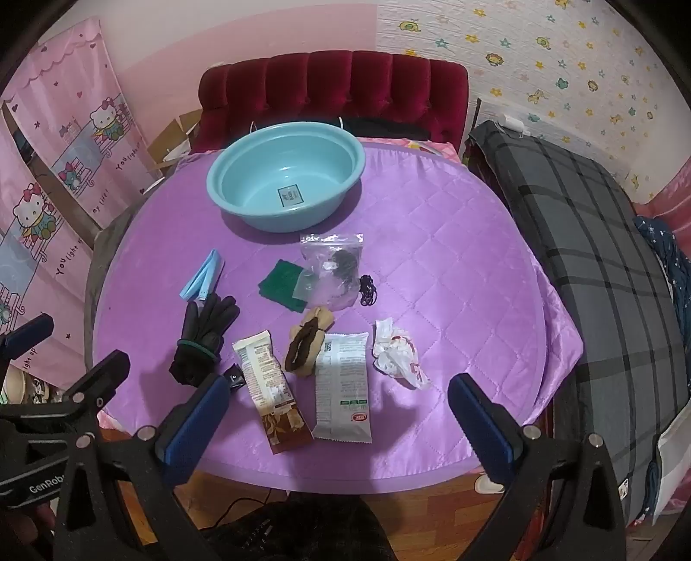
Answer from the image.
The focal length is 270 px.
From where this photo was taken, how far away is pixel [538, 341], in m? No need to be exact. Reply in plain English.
The z-distance from the camera to pixel [538, 341] is 0.33 meters.

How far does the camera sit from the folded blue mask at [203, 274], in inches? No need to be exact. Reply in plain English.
From the lens, the folded blue mask at [203, 274] is about 15 inches away.

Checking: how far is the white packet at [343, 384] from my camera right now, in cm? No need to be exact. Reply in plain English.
Measured from the camera, the white packet at [343, 384] is 32 centimeters away.

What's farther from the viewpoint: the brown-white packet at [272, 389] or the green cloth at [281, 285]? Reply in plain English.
As for the brown-white packet at [272, 389] and the green cloth at [281, 285], the farther away is the green cloth.

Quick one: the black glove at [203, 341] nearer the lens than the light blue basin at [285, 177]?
Yes

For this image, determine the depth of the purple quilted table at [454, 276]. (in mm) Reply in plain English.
The camera is separated from the purple quilted table at [454, 276] by 388 millimeters.

